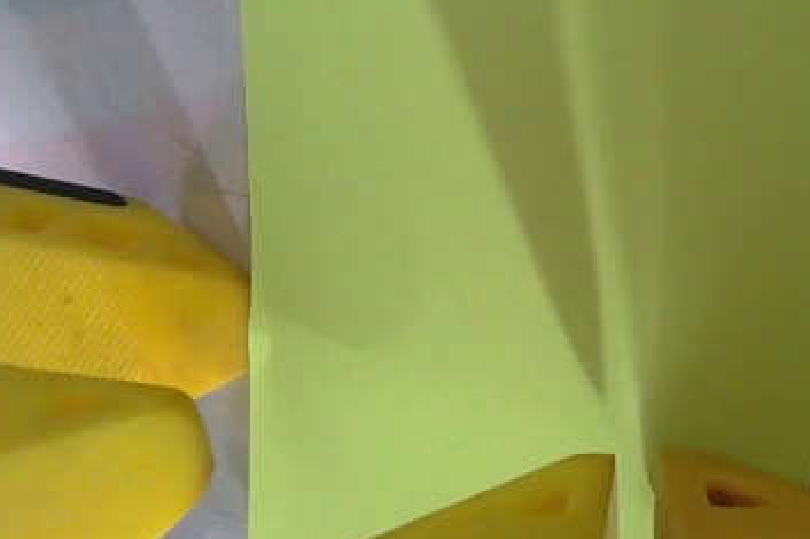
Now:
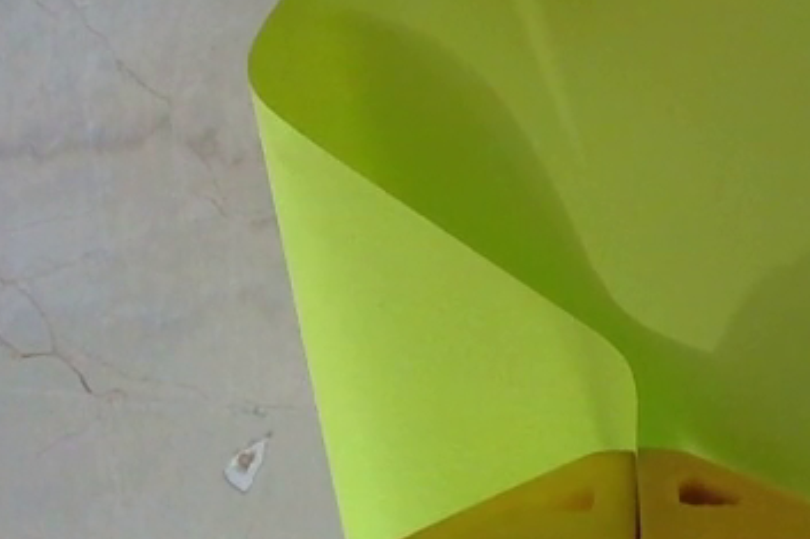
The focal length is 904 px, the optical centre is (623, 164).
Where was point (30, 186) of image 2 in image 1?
hidden
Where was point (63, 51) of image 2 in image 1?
hidden
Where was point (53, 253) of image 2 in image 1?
hidden
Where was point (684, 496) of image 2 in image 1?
on the gripper
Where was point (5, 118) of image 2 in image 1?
hidden
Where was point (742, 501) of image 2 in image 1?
on the gripper
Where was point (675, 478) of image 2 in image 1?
on the gripper
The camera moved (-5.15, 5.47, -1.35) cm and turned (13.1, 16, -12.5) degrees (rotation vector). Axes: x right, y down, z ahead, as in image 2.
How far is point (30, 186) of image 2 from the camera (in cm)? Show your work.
Match in image 1: hidden, so can't triangulate
Estimated depth: about 15.7 cm
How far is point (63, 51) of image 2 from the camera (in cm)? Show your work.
Match in image 1: hidden, so can't triangulate
Estimated depth: about 15.4 cm
